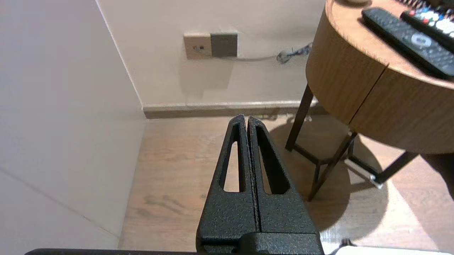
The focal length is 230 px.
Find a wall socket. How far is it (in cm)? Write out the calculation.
Pixel: (216, 44)
Edge pixels: (185, 46), (237, 45)
Span in the image = √((237 - 185)² + (46 - 45)²) = 52 px
True span ≈ 18.9 cm
Distance from the camera = focal length × true span / span in the image = 230 × 18.9 / 52 = 83.6 cm
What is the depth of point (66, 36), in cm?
55.1
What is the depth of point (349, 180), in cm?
85.2
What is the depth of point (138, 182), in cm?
88.4
